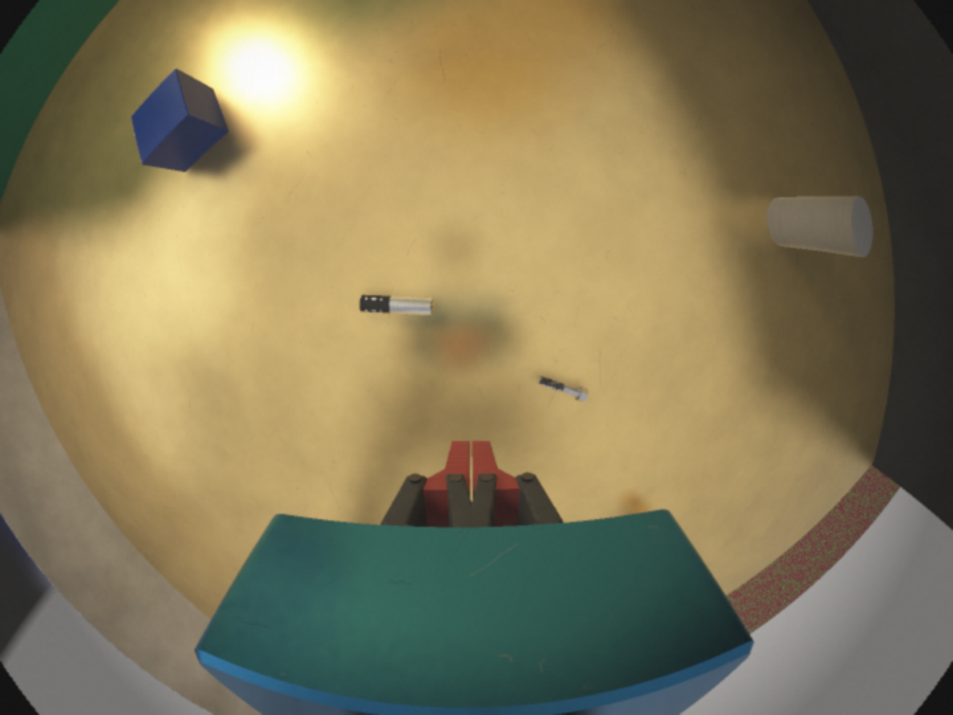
Calculate the gripper-frame translation, excluding approach, that aligns the gripper with the battery at x=396, y=305.
Translate 4.4 centimetres left and 6.2 centimetres up.
Along the gripper frame's vertical axis, how far is the block at x=178, y=123 from where the gripper points?
Shift 18.9 centimetres up to line up.
to reach the bolt at x=564, y=388 the gripper should move how much each direction in its frame
The move is 6.3 centimetres right, 0.5 centimetres up and 7.5 centimetres forward.
to point at the cylinder at x=822, y=224 how must the gripper move in left right and up down
Correction is 24.6 centimetres right and 13.8 centimetres up.
In gripper coordinates, how is the spot at x=556, y=117 offset from the fingertips?
It's 5.4 centimetres right, 18.3 centimetres up and 7.9 centimetres forward.
